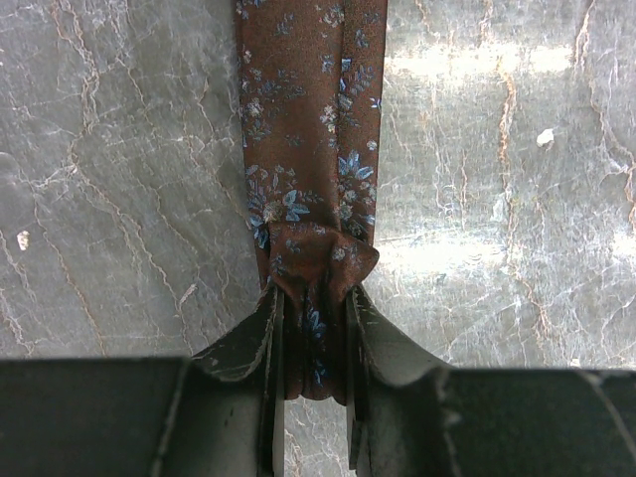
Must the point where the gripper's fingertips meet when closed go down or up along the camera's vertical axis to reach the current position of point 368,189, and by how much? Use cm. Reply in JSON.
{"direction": "up", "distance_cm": 3.7}

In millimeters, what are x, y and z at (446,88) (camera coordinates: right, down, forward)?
(44, -54, 139)

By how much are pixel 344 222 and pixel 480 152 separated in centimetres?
5.7

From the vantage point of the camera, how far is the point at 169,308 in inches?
6.25

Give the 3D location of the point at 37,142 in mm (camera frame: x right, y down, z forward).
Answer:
(-105, -36, 141)

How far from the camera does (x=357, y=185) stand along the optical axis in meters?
0.142

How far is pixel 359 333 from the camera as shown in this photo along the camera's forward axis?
0.096m

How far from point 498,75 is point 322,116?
0.214 ft

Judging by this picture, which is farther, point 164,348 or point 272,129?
point 164,348

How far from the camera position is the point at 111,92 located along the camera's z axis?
137 mm

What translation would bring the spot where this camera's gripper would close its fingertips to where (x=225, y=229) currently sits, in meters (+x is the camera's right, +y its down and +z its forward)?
(-0.036, -0.023, 0.001)

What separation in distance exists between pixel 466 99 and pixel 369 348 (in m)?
0.102

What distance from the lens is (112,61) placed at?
13.5 centimetres

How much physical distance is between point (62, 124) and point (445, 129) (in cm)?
14.0

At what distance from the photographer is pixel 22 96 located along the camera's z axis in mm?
137

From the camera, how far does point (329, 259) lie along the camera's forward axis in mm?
134

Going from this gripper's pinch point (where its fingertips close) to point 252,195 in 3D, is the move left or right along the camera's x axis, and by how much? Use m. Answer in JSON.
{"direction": "left", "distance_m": 0.024}

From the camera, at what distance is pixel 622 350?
0.550 feet

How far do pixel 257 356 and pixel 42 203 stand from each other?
0.399ft

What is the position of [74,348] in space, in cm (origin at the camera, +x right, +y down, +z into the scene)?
(-10.5, 4.6, 16.3)

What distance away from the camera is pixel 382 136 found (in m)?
0.143

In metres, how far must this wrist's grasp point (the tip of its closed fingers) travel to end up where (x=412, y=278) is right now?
0.039

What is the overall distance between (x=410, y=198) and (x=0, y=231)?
15.9 cm

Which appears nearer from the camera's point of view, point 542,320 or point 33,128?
point 33,128

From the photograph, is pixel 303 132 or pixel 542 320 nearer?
pixel 303 132
